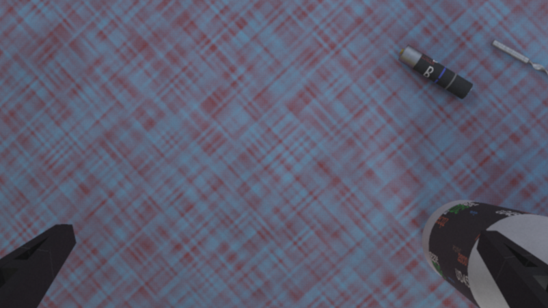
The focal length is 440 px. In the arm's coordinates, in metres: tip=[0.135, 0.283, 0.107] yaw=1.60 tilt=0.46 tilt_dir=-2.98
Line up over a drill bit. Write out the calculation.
Drill bit: at (527, 61)
Going straight down, the gripper lands at: (294, 196)
Error right in the image: about 0.134 m
Error up in the image: about 0.081 m
Image right, in the arm's axes = (cos(yaw), sin(yaw)) = (cos(1.60), sin(1.60)) = (-0.029, 1.000)
Image up, in the arm's axes = (-sin(yaw), cos(yaw)) = (-1.000, -0.029)
Move = error right * image right + error up * image up = 0.134 * (-0.029, 1.000) + 0.081 * (-1.000, -0.029) = (-0.085, 0.132) m
Target = tip + move = (0.135, 0.283) + (-0.085, 0.132) = (0.050, 0.415) m
Distance to move = sqrt((-0.085)^2 + 0.132^2) = 0.157 m
Lined up before moving (within 0.02 m)? 0.157 >= 0.02, so no
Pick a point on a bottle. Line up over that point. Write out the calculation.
Bottle: at (462, 259)
Going straight down, the gripper lands at: (294, 196)
Error right in the image: about 0.076 m
Error up in the image: about -0.021 m
Image right, in the arm's axes = (cos(yaw), sin(yaw)) = (cos(1.60), sin(1.60)) = (-0.029, 1.000)
Image up, in the arm's axes = (-sin(yaw), cos(yaw)) = (-1.000, -0.029)
Move = error right * image right + error up * image up = 0.076 * (-0.029, 1.000) + (-0.021) * (-1.000, -0.029) = (0.019, 0.077) m
Target = tip + move = (0.135, 0.283) + (0.019, 0.077) = (0.154, 0.360) m
Distance to move = sqrt(0.019^2 + 0.077^2) = 0.079 m
Lined up before moving (within 0.02 m)? 0.079 >= 0.02, so no
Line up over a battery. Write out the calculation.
Battery: at (435, 72)
Going straight down, the gripper lands at: (294, 196)
Error right in the image: about 0.080 m
Error up in the image: about 0.074 m
Image right, in the arm's axes = (cos(yaw), sin(yaw)) = (cos(1.60), sin(1.60)) = (-0.029, 1.000)
Image up, in the arm's axes = (-sin(yaw), cos(yaw)) = (-1.000, -0.029)
Move = error right * image right + error up * image up = 0.080 * (-0.029, 1.000) + 0.074 * (-1.000, -0.029) = (-0.076, 0.078) m
Target = tip + move = (0.135, 0.283) + (-0.076, 0.078) = (0.059, 0.361) m
Distance to move = sqrt((-0.076)^2 + 0.078^2) = 0.109 m
Lined up before moving (within 0.02 m)? 0.109 >= 0.02, so no
